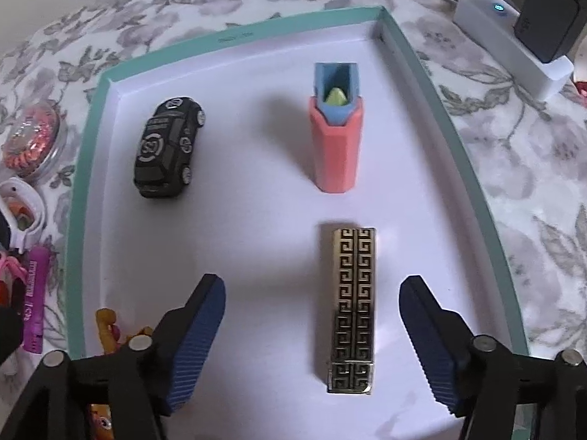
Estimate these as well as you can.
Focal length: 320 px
The way the patterned bar must go, vertically in the frame, to land at the car is up.
The car, as compared with the tray @ 261,432, is found further to the left in the image.
If the robot picked up the patterned bar, it would carry it to the tray @ 261,432 by moving it to the left in the frame.
The car is the target; the vertical direction the tray @ 261,432 needs to travel in the image is up.
